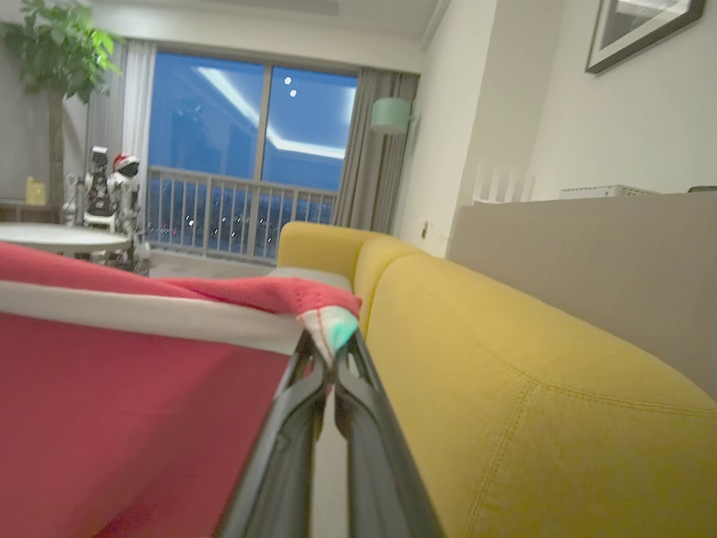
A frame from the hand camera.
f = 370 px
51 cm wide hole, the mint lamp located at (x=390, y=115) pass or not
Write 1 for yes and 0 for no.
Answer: 1
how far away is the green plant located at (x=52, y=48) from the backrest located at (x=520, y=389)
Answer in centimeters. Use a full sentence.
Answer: The estimated distance from the green plant located at (x=52, y=48) to the backrest located at (x=520, y=389) is 352 cm.
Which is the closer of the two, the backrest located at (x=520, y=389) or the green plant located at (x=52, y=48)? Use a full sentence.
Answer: Between the green plant located at (x=52, y=48) and the backrest located at (x=520, y=389), the nearer to the camera turns out to be the backrest.
